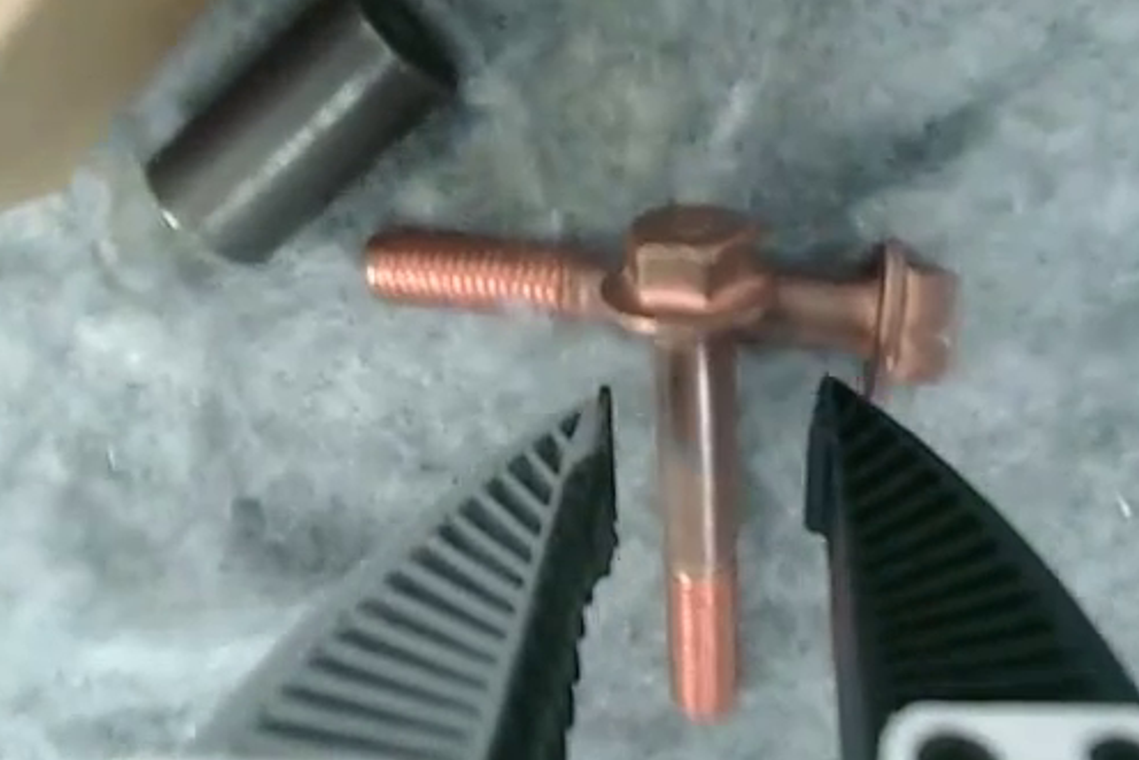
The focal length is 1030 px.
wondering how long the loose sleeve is 39 mm.
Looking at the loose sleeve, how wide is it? 19 mm.
